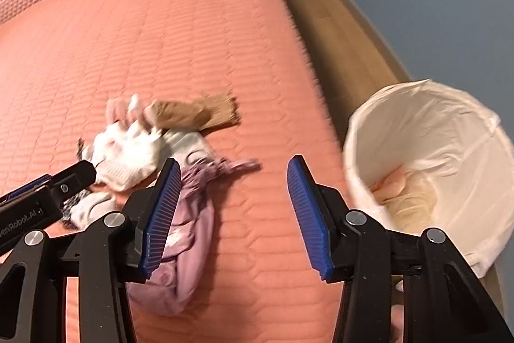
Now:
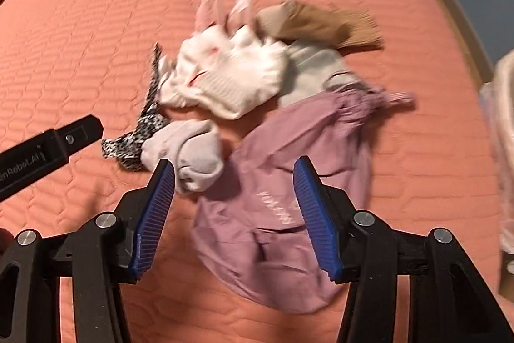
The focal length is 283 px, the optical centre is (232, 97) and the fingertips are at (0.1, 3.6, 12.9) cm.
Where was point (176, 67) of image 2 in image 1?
[93, 156]
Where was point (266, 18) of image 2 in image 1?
[148, 114]
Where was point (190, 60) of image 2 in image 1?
[100, 151]
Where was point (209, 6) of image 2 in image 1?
[114, 106]
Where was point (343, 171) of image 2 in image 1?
[189, 221]
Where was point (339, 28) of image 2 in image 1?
[197, 116]
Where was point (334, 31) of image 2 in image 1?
[192, 120]
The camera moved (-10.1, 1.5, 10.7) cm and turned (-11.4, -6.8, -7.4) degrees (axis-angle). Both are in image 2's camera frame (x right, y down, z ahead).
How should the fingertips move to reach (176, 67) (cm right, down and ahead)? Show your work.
In image 1: (93, 156)
Lens distortion: too large to triangulate
Estimated depth ≈ 28.2 cm
Right of the camera = (x − centre x) × depth / focal length = (176 − 232) × 28.2 / 283 = -5.6 cm
Down from the camera = (y − centre y) × depth / focal length = (67 − 97) × 28.2 / 283 = -3.0 cm
From the fingertips = (right, down, depth) − fingertips = (-5.6, -3.0, 28.2) − (0.1, 3.6, 12.9) = (-5.7, -6.6, 15.3) cm
Is that point where the fingertips would close? no
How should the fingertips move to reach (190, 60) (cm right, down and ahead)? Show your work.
In image 1: (100, 151)
Lens distortion: too large to triangulate
Estimated depth ≈ 27.0 cm
Right of the camera = (x − centre x) × depth / focal length = (190 − 232) × 27.0 / 283 = -4.0 cm
Down from the camera = (y − centre y) × depth / focal length = (60 − 97) × 27.0 / 283 = -3.5 cm
From the fingertips = (right, down, depth) − fingertips = (-4.0, -3.5, 27.0) − (0.1, 3.6, 12.9) = (-4.1, -7.1, 14.1) cm
Is that point where the fingertips would close? no
